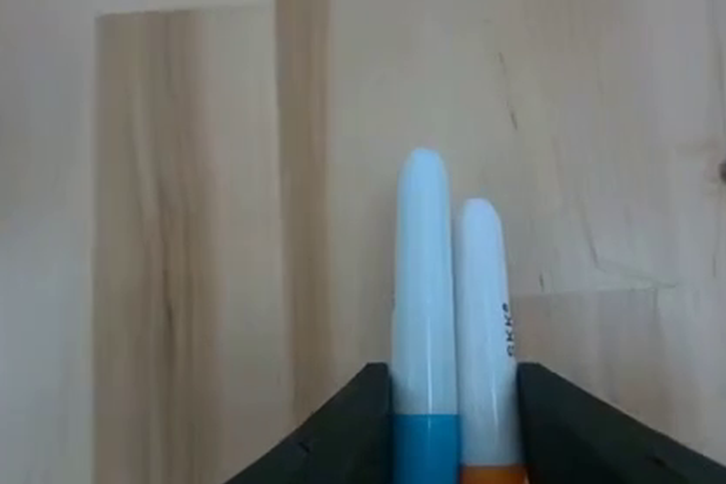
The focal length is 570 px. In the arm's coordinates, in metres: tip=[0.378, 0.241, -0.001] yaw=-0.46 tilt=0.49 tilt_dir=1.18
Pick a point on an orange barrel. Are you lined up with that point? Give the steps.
Orange barrel: at (483, 317)
Going straight down, the gripper lands at: (454, 382)
Offset right in the image ≈ 0.004 m
Offset up in the image ≈ 0.012 m
Image right, in the arm's axes = (cos(yaw), sin(yaw)) = (cos(-0.46), sin(-0.46)) = (0.896, -0.444)
Image up, in the arm's axes = (-sin(yaw), cos(yaw)) = (0.444, 0.896)
Move = offset right * image right + offset up * image up = 0.004 * (0.896, -0.444) + 0.012 * (0.444, 0.896) = (0.009, 0.009) m
New position = tip + move = (0.378, 0.241) + (0.009, 0.009) = (0.387, 0.250) m
Length of the move = sqrt(0.009^2 + 0.009^2) = 0.013 m
Lined up (within 0.02 m)? 0.013 < 0.02, so yes
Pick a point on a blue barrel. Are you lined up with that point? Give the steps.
Blue barrel: at (423, 300)
Going straight down, the gripper lands at: (454, 382)
Offset right in the image ≈ -0.006 m
Offset up in the image ≈ 0.015 m
Image right, in the arm's axes = (cos(yaw), sin(yaw)) = (cos(-0.46), sin(-0.46)) = (0.896, -0.444)
Image up, in the arm's axes = (-sin(yaw), cos(yaw)) = (0.444, 0.896)
Move = offset right * image right + offset up * image up = -0.006 * (0.896, -0.444) + 0.015 * (0.444, 0.896) = (0.001, 0.016) m
New position = tip + move = (0.378, 0.241) + (0.001, 0.016) = (0.379, 0.257) m
Length of the move = sqrt(0.001^2 + 0.016^2) = 0.016 m
Lined up (within 0.02 m)? 0.016 < 0.02, so yes
